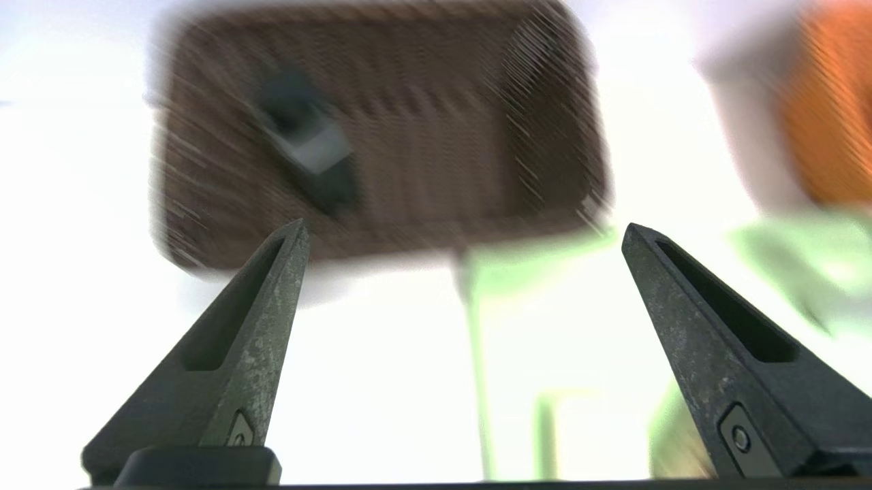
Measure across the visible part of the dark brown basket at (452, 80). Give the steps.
True size ≈ 29.6 cm
Edge pixels: (161, 146), (594, 104)
Size in pixels = √((594 − 161)² + (146 − 104)²) = 435 px
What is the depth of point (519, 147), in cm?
39.0
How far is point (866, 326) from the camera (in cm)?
37.0
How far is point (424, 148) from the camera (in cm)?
40.2
